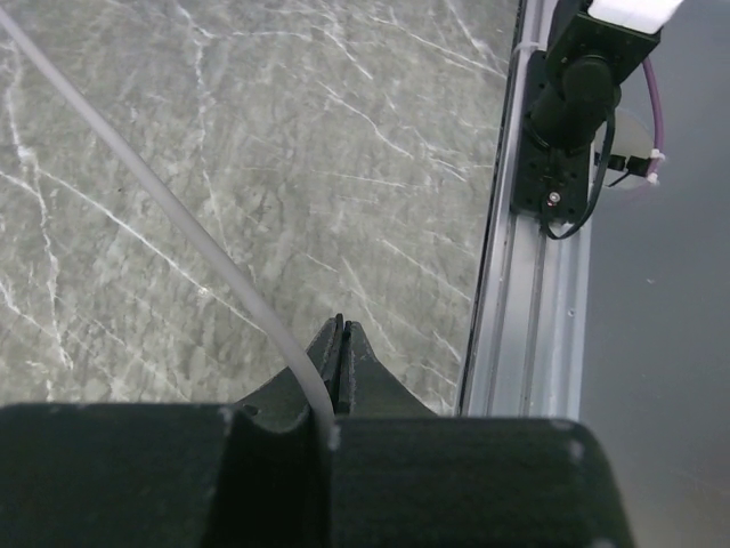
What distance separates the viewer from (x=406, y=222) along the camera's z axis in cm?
41.0

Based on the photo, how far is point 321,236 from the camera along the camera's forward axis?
0.40m

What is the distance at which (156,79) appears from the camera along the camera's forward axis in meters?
0.45

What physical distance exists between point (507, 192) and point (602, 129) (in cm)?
11.3

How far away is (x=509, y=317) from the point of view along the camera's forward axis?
38.2 cm

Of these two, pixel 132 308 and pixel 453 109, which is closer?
pixel 132 308

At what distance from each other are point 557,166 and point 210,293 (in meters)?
0.34

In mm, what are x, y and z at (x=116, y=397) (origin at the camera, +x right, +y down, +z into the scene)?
(-192, 94, 344)

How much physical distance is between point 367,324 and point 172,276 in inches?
6.75

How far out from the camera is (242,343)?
1.195 ft

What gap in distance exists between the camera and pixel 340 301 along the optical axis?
381 millimetres

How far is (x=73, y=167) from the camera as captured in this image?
412mm

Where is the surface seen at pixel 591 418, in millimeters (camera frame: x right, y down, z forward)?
(184, 114, 357)

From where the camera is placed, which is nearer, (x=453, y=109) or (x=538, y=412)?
(x=538, y=412)

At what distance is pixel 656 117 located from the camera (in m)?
0.44

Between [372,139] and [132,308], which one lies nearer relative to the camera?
[132,308]

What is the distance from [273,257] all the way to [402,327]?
0.13 m
